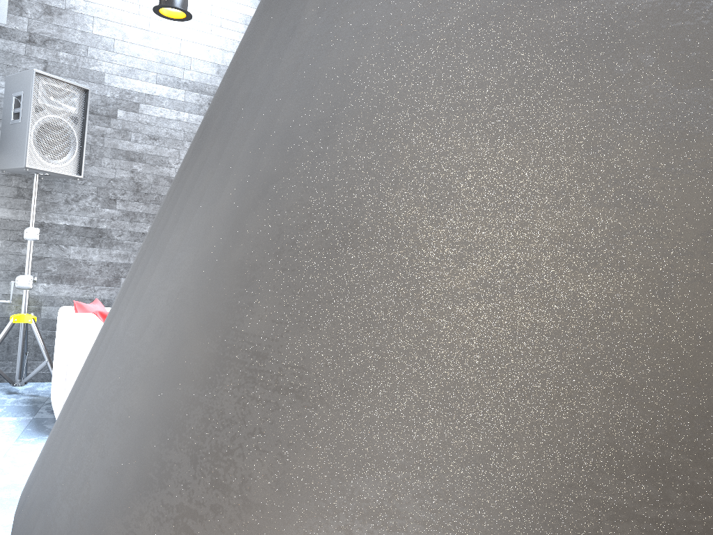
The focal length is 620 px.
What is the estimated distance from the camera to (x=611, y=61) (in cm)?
18

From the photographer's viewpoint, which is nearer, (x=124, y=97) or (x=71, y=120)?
(x=71, y=120)

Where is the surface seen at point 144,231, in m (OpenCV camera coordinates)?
(-1.81, -0.30, 5.28)

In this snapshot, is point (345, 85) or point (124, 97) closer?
point (345, 85)

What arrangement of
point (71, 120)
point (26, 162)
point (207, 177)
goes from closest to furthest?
1. point (207, 177)
2. point (26, 162)
3. point (71, 120)

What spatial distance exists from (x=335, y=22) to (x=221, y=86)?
5.8 inches

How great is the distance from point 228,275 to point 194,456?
7 centimetres

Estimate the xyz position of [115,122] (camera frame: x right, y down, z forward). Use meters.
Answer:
(-2.01, -1.20, 5.13)

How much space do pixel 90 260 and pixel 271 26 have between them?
5189mm

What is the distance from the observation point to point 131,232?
17.1 feet

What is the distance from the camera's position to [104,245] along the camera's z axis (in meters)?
5.13

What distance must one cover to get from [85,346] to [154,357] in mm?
3601

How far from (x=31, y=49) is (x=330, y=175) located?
5487mm

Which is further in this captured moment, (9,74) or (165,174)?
(165,174)

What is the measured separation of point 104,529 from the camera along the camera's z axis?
0.79 feet

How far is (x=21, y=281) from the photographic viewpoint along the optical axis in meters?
4.44

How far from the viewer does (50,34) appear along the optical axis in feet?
16.0

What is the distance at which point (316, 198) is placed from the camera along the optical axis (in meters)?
0.23

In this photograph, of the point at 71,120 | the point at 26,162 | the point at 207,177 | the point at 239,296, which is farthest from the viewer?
the point at 71,120

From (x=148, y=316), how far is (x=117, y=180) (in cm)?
526

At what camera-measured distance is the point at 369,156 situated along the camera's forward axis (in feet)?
0.74

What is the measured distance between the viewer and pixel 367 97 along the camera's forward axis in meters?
0.24

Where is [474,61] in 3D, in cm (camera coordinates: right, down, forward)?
(4, -7, 21)
